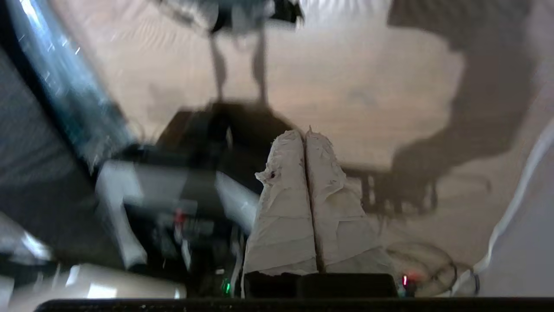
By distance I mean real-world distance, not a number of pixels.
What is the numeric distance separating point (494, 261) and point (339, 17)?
0.837 meters

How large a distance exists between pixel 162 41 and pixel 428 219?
32.03 inches

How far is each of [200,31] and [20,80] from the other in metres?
0.448

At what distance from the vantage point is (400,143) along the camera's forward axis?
63.5cm

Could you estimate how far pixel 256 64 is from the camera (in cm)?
59.7

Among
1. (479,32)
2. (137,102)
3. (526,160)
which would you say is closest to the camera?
(479,32)

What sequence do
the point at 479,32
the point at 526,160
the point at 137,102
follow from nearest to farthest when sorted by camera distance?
the point at 479,32
the point at 526,160
the point at 137,102

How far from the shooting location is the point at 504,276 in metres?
0.851

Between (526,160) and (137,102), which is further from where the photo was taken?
(137,102)

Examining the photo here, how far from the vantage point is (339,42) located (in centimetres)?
52.8

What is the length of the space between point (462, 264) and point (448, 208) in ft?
0.863

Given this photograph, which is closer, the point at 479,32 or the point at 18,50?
the point at 479,32

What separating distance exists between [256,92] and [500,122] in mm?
508

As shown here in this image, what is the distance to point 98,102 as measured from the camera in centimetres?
74.0

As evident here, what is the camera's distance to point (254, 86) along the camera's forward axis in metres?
0.631

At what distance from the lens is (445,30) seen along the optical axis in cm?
47.3

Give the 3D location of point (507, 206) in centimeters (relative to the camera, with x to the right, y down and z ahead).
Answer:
(56.5, 12.2, 67.5)

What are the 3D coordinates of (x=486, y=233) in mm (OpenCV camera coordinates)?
(569, 209, 747)

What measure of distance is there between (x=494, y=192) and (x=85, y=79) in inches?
41.32

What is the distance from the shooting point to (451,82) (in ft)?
1.717

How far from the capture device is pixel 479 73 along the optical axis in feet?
1.647

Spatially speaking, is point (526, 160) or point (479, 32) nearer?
point (479, 32)

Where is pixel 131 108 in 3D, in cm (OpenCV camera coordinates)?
(-40.1, -13.1, 76.4)
